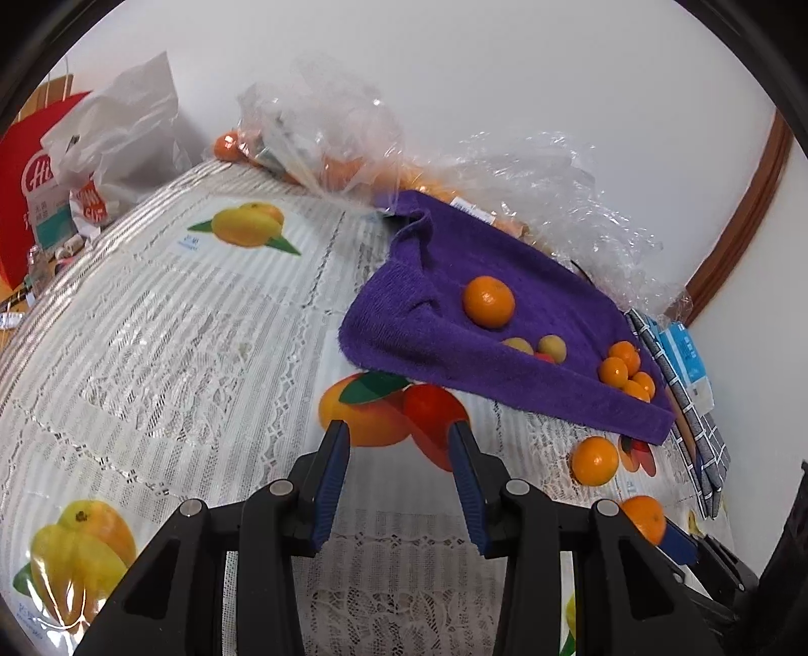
Would the orange at (489,304) make it through a 10 cm-wide passage? Yes or no?

Yes.

What depth does the camera see the purple cloth at? Answer in cm. Leave out the unit.

14.6

Give the depth of the orange at (489,304) relative to the camera. Answer in cm. Leave out the unit.

21.2

